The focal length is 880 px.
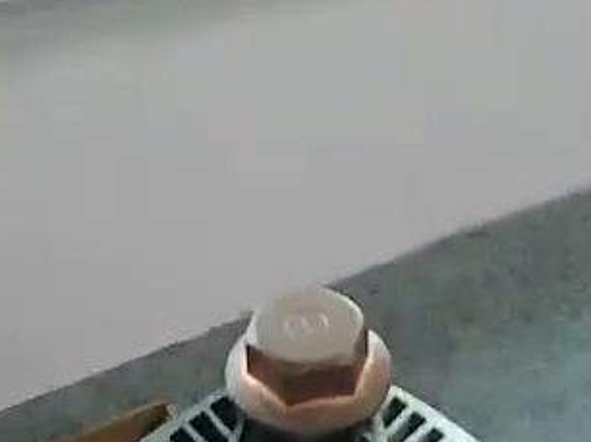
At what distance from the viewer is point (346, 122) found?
0.537 metres

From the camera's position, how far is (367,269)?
618mm

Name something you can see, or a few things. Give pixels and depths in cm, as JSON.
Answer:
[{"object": "bolt", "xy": [309, 358], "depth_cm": 11.2}]

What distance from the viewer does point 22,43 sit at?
1.276ft

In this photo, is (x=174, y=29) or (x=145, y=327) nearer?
(x=174, y=29)

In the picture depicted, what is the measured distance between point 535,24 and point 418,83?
0.102 metres

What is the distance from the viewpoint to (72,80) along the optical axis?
413 millimetres

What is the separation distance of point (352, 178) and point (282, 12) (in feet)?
0.445

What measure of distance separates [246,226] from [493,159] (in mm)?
212

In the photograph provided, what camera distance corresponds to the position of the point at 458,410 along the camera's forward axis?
0.509 meters

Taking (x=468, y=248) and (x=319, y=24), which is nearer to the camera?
(x=319, y=24)

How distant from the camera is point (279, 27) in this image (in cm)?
47.1

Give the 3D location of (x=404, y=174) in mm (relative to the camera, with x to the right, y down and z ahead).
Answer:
(74, -31, 593)

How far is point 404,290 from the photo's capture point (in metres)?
0.600

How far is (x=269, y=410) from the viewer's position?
0.375 ft

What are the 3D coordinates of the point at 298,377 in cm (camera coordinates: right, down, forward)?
(0.0, 2.0, 11.2)

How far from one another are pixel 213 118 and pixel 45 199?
9.9 cm

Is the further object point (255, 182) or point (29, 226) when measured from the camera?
point (255, 182)
